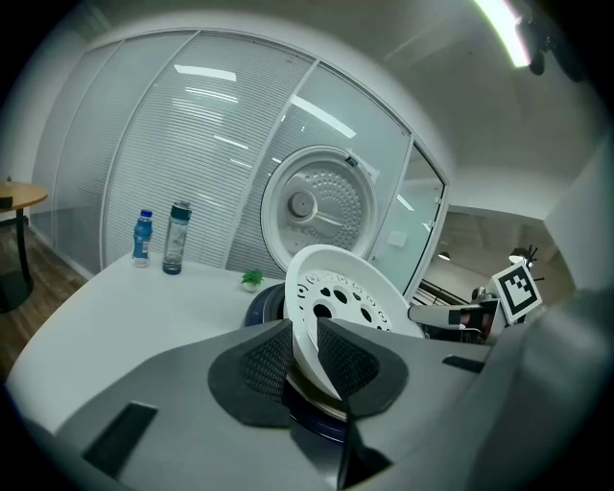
How far away from the viewer does the surface at 249,268 sit in inches? Answer in JSON.

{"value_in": 38}

From where the camera sits, does the steamer tray seen at 341,297 lie nearer than the surface at 435,217? Answer in JSON.

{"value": true}

What's the range from the camera to the surface at 329,306 in inches? Answer in JSON.

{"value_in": 6}

Who is nearer to the camera, the surface at 303,203 or the surface at 188,197? Answer in JSON.

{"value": "surface at 303,203"}

The surface at 410,285 closer than the surface at 259,237? Answer in JSON.

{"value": false}

